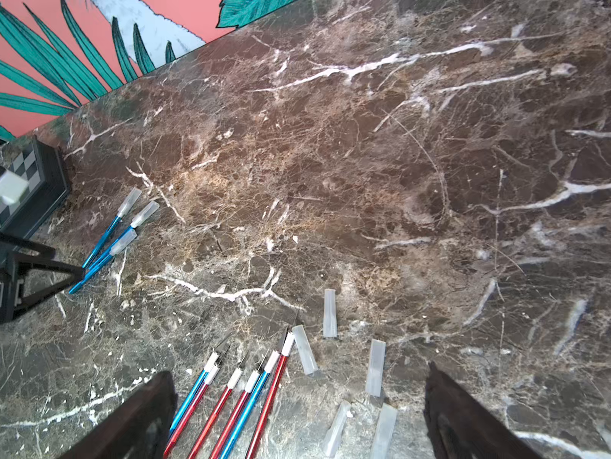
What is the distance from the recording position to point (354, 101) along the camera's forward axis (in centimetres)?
29.6

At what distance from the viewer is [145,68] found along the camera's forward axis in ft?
1.575

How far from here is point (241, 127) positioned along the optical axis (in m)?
0.345

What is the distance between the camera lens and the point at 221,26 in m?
0.426

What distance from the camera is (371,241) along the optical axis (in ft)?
0.824

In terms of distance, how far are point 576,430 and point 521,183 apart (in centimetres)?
16.9

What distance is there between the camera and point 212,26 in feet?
1.395

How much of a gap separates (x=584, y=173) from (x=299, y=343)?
0.266 meters

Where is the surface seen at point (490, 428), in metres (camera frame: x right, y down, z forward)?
(0.048, 0.048, 0.067)

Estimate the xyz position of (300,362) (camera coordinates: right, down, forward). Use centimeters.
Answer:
(-0.5, 12.0, 24.4)

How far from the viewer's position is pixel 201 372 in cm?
27.7

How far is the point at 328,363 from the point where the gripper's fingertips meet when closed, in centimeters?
15.7

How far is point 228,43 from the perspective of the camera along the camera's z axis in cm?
39.5

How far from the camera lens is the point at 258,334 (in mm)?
265

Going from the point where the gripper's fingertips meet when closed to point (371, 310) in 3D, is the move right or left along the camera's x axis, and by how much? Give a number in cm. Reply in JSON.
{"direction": "right", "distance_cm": 6.3}

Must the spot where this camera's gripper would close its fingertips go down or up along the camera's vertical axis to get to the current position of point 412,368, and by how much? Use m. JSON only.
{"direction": "down", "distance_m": 0.055}

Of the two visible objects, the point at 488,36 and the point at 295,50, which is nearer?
the point at 488,36

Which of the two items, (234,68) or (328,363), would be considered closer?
(328,363)

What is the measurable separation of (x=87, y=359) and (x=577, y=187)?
0.562 metres

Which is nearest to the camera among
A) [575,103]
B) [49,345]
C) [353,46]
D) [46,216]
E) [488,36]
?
[575,103]

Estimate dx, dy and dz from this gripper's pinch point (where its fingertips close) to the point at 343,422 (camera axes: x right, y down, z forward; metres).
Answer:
(0.035, 0.102, 0.125)

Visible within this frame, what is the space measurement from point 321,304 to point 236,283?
10.2 centimetres

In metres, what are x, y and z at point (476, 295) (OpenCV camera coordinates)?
(0.139, 0.051, 0.213)

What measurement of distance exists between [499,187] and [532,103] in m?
0.077

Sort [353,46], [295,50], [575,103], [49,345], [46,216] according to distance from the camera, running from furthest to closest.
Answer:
[46,216] > [49,345] > [295,50] > [353,46] > [575,103]

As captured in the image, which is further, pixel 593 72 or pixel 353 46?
pixel 353 46

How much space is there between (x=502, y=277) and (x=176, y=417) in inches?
13.37
